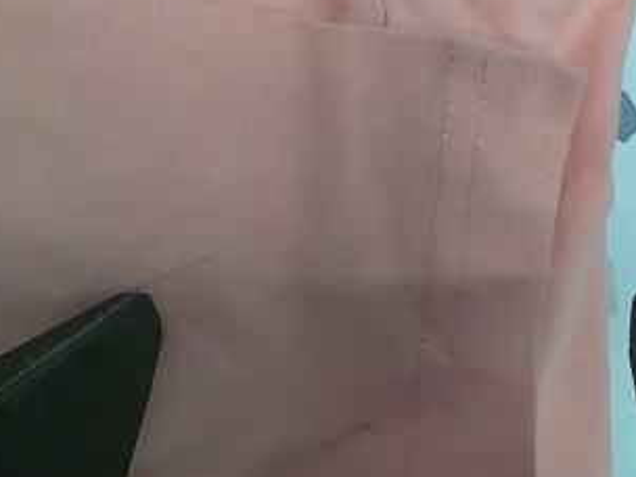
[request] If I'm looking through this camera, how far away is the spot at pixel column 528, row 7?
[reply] 16.6 cm
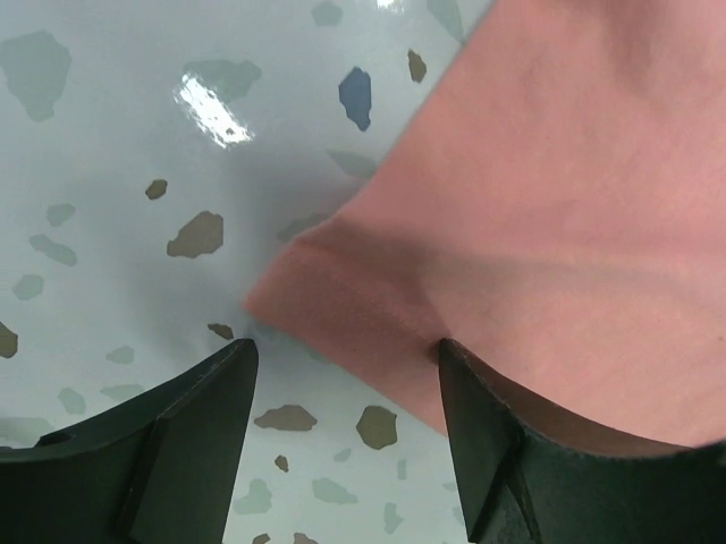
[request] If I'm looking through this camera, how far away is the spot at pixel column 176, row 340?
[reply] 14.8 cm
